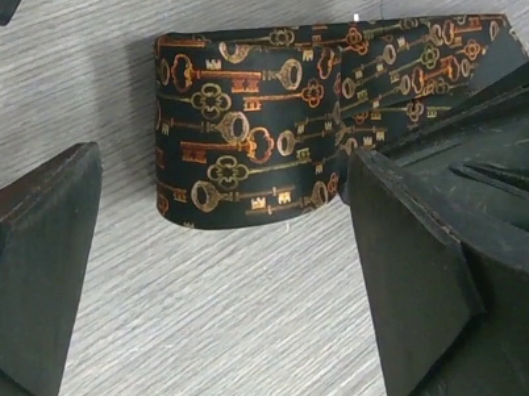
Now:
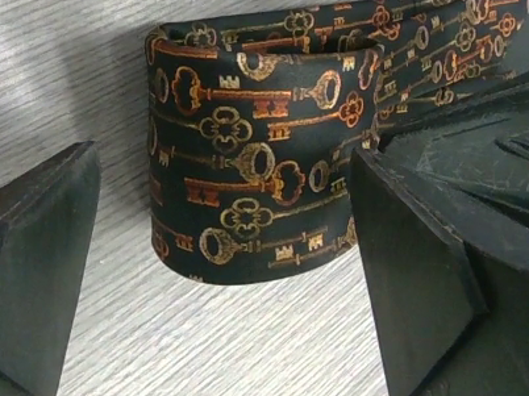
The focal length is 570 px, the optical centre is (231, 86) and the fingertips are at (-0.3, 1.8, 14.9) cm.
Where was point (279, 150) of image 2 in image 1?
[252, 118]
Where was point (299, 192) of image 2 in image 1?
[269, 154]
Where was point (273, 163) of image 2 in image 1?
[248, 128]
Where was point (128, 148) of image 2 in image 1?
[139, 132]
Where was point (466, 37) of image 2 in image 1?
[431, 56]
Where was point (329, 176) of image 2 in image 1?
[295, 145]
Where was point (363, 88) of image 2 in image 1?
[323, 78]
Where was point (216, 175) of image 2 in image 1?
[204, 137]
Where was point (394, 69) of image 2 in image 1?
[365, 79]
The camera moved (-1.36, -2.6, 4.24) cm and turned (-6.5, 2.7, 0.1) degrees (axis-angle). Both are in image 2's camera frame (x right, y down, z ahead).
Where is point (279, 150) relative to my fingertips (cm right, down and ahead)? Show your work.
In image 1: (252, 118)
Lens distortion: small
Without the rotation = (252, 118) rotated by (6.5, -2.7, -0.1) degrees = (225, 53)
Parallax in y = 53 - 150 = -97 px
Pixels from centre = 53 - 86 = -33 px
Depth = (focal length · move down - pixels from centre · move ahead) / parallax = (570 · (-2.6) - (-33) · 4.24) / (-97) = (-1482 - (-139.92)) / (-97) = -1342.08 / (-97) = 13.8 cm
Right of the camera = (x - centre x) · depth / focal length = (279 - 231) · 13.8 / 570 = 1.2 cm
Down from the camera = (y - centre y) · depth / focal length = (150 - 86) · 13.8 / 570 = 1.5 cm
From the fingertips = (right, down, depth) - fingertips = (1.2, 1.5, 13.8) - (-0.3, 1.8, 14.9) = (1.5, -0.3, -1.1) cm
Would the fingertips close on that exact spot? maybe
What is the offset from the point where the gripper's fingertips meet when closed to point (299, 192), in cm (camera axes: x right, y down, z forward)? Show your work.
In image 1: (269, 154)
Lens distortion: small
Without the rotation = (269, 154) rotated by (6.5, -2.7, -0.1) degrees = (242, 89)
Parallax in y = 89 - 192 = -103 px
Pixels from centre = 89 - 86 = 3 px
Depth = (focal length · move down - pixels from centre · move ahead) / parallax = (570 · (-2.6) - 3 · 4.24) / (-103) = (-1482 - 12.72) / (-103) = -1494.72 / (-103) = 14.5 cm
Right of the camera = (x - centre x) · depth / focal length = (299 - 231) · 14.5 / 570 = 1.7 cm
Down from the camera = (y - centre y) · depth / focal length = (192 - 86) · 14.5 / 570 = 2.7 cm
From the fingertips = (right, down, depth) - fingertips = (1.7, 2.7, 14.5) - (-0.3, 1.8, 14.9) = (2.0, 0.9, -0.4) cm
Would the fingertips close on that exact spot? maybe
